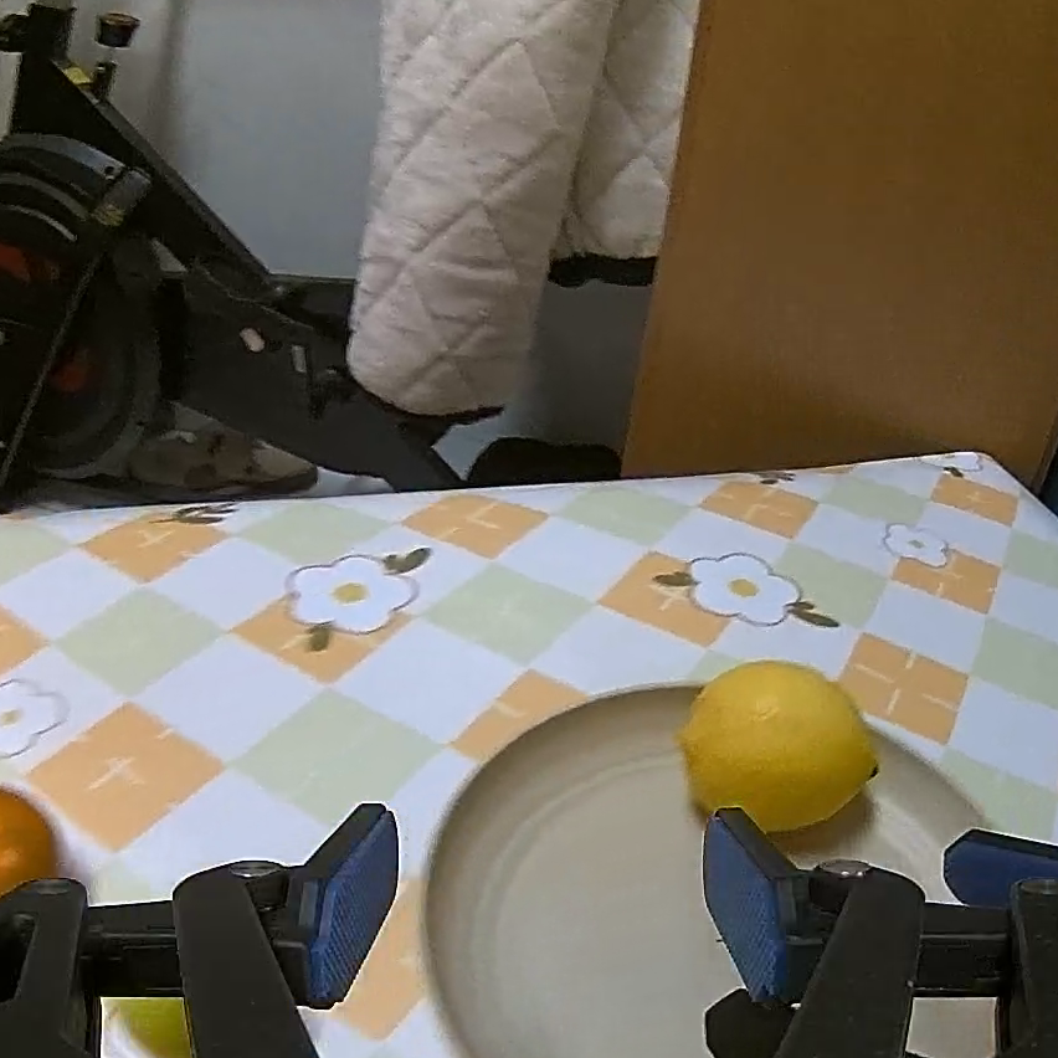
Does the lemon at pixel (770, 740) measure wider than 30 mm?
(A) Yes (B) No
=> A
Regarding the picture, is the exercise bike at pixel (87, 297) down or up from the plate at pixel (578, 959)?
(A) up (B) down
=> A
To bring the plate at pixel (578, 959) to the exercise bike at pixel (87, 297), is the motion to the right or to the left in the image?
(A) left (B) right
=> A
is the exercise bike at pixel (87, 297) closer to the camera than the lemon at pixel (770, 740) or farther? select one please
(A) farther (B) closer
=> A
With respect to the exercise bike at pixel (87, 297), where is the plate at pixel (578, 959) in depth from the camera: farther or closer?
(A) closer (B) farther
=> A
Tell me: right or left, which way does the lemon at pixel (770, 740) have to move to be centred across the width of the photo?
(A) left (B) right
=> A
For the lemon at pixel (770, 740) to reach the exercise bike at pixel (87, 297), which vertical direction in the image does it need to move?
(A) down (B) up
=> B
